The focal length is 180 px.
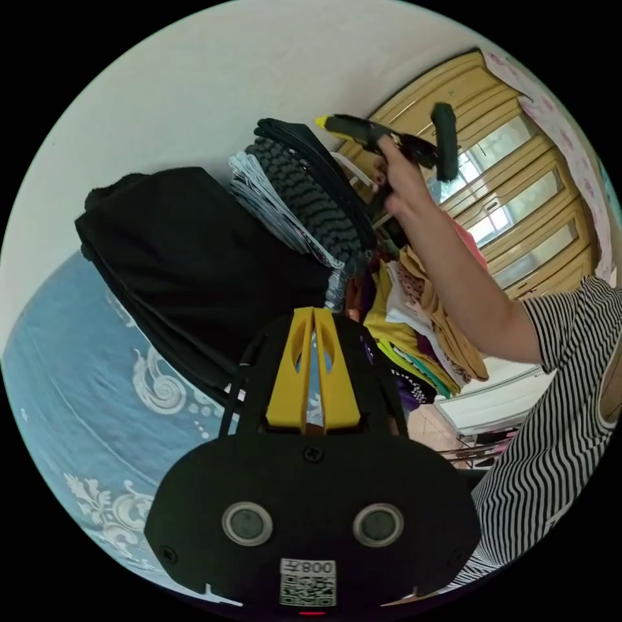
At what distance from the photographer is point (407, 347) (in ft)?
1.51

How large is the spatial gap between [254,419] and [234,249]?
29.5cm

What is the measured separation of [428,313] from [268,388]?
17.21 inches

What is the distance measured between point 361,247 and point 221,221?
0.34 metres

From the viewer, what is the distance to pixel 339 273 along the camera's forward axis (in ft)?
1.76

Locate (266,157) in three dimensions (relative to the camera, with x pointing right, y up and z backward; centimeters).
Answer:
(-11.9, 39.5, -34.1)

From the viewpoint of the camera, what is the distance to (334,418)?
0.206 ft

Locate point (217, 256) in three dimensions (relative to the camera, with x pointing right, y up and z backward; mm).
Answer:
(-154, 94, -256)

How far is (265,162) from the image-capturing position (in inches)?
13.85

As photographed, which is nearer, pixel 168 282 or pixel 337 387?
pixel 337 387

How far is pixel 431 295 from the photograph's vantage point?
402 mm

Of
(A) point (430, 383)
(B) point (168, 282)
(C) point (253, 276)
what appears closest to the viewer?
(B) point (168, 282)

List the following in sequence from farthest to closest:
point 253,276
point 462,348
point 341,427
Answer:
point 462,348, point 253,276, point 341,427

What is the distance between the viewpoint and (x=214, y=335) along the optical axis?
23.3 cm

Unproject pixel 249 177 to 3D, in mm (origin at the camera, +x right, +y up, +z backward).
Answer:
(-181, 384, -399)

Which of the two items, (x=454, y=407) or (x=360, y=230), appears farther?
(x=454, y=407)

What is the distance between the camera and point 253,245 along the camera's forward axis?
12.72 inches

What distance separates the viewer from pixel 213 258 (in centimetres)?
25.1

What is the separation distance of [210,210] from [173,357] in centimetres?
25.0

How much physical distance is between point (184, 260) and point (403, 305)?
1.573 ft

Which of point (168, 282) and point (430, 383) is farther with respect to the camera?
point (430, 383)

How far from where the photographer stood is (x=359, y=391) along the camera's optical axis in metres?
0.07

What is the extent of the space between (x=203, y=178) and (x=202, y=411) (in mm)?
459
